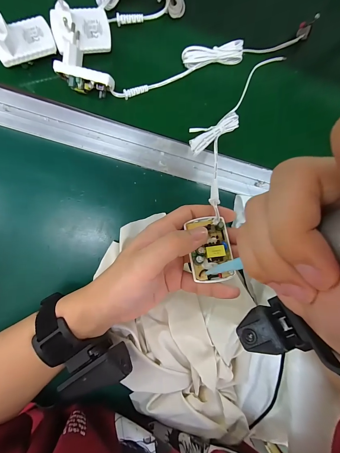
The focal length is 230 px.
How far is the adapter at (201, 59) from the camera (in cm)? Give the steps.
Edge pixels: (65, 49), (306, 39)
Real size ≈ 27.9 cm
Size in pixels = √((306 − 65)² + (49 − 39)²) = 241 px
Depth = focal length × real size ÷ size in pixels = 230 × 27.9 ÷ 241 = 26.6 cm
